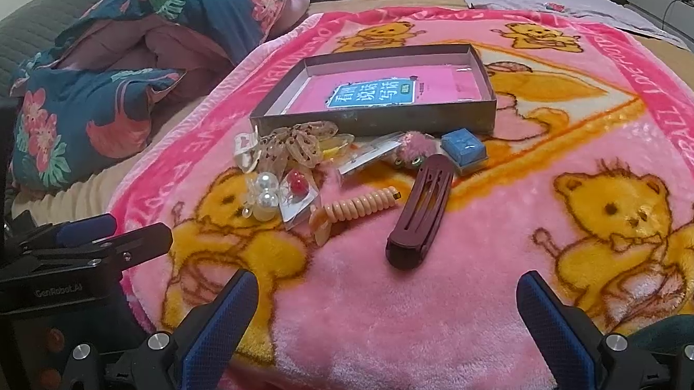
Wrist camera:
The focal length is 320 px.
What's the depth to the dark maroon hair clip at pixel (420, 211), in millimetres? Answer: Estimated at 258 millimetres.
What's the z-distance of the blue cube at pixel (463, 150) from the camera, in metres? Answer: Estimated at 0.292 metres.
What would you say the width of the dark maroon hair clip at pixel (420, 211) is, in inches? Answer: About 1.3 inches across.
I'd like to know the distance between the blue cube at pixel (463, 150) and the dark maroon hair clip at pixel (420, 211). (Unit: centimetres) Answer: Close to 7.7 centimetres.
